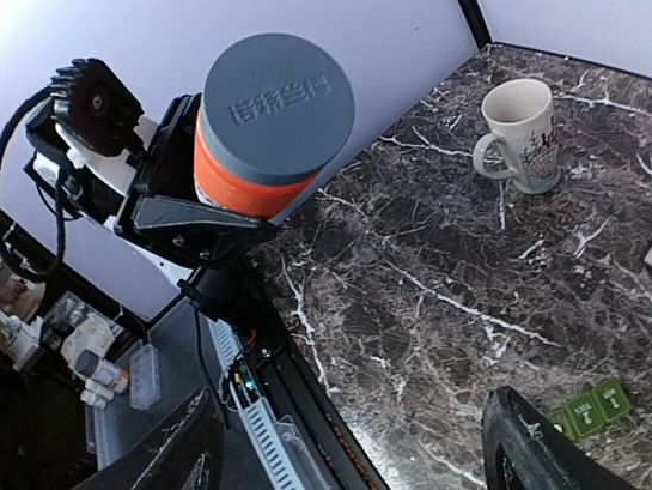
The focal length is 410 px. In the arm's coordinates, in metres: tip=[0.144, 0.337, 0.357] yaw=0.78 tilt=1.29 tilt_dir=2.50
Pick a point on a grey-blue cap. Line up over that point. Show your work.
Grey-blue cap: pixel (279, 100)
Spot straight below the gripper: (521, 489)
Gap right in the image: about -0.003 m
Gap up in the image: about 0.083 m
Image right, in the arm's axes = (cos(yaw), sin(yaw)) = (cos(0.78), sin(0.78)) = (0.711, 0.703)
Image up, in the arm's axes = (-sin(yaw), cos(yaw)) = (-0.703, 0.711)
Move = gap right * image right + gap up * image up = -0.003 * (0.711, 0.703) + 0.083 * (-0.703, 0.711) = (-0.060, 0.057) m
Target = tip + move = (0.144, 0.337) + (-0.060, 0.057) = (0.084, 0.394) m
Distance to move = sqrt((-0.060)^2 + 0.057^2) = 0.083 m
Lined up already (within 0.02 m)? 0.083 >= 0.02, so no
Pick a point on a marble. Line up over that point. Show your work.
Marble: pixel (430, 286)
Spot straight below the gripper: (521, 489)
Gap right in the image: about -0.068 m
Gap up in the image: about 0.274 m
Image right, in the arm's axes = (cos(yaw), sin(yaw)) = (cos(0.78), sin(0.78)) = (0.711, 0.703)
Image up, in the arm's axes = (-sin(yaw), cos(yaw)) = (-0.703, 0.711)
Move = gap right * image right + gap up * image up = -0.068 * (0.711, 0.703) + 0.274 * (-0.703, 0.711) = (-0.241, 0.147) m
Target = tip + move = (0.144, 0.337) + (-0.241, 0.147) = (-0.097, 0.484) m
Distance to move = sqrt((-0.241)^2 + 0.147^2) = 0.282 m
Lined up already (within 0.02 m)? 0.282 >= 0.02, so no
